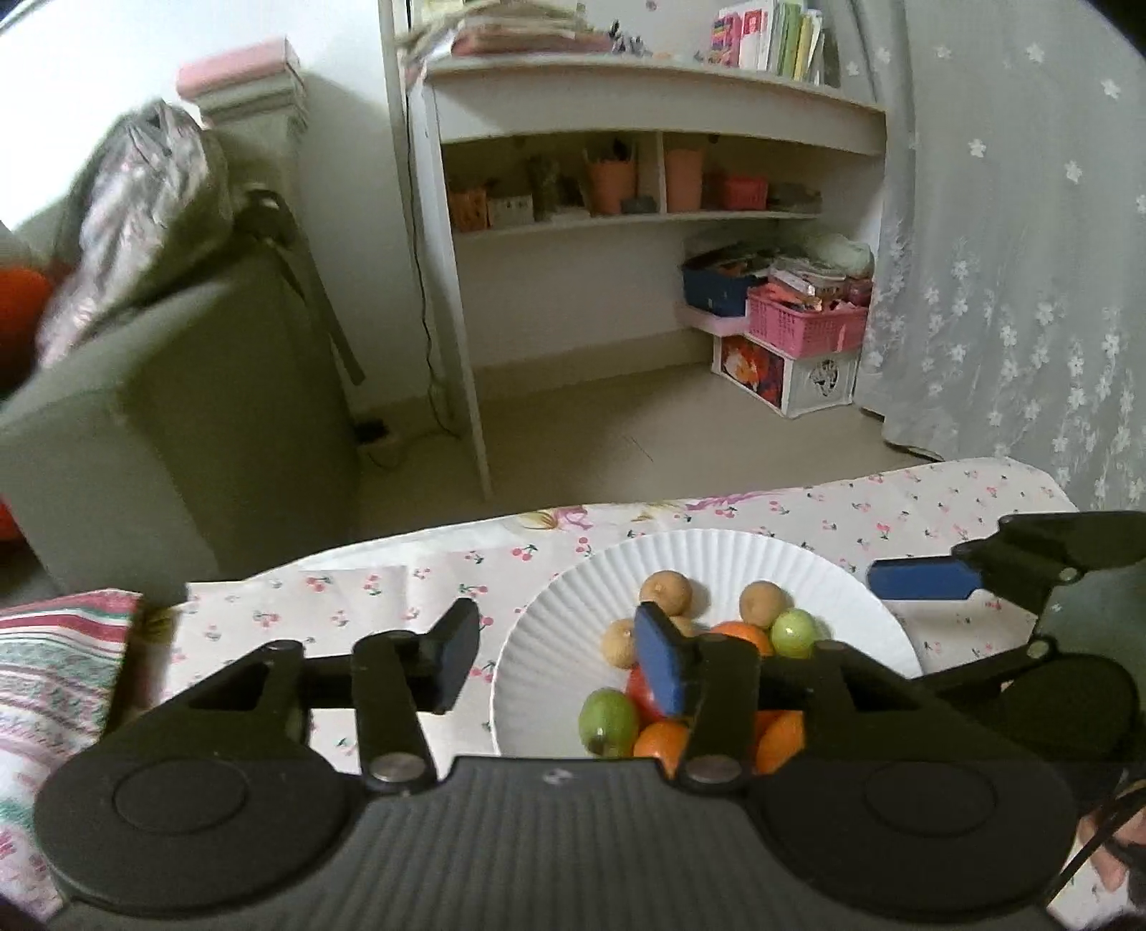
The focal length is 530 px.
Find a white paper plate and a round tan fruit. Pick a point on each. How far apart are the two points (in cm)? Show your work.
White paper plate: pixel (551, 664), depth: about 25.5 cm
Round tan fruit: pixel (666, 586), depth: about 27.1 cm
Gap across the image: about 7.0 cm
Depth gap = 27.1 - 25.5 = 1.6 cm
Distance = sqrt(gap across the image^2 + depth gap^2) = sqrt(7.0^2 + 1.6^2) = 7.2 cm
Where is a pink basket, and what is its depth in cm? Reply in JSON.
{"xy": [797, 334], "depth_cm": 102.0}
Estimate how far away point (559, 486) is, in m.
1.011
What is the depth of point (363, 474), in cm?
108.3
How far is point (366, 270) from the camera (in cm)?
100.0
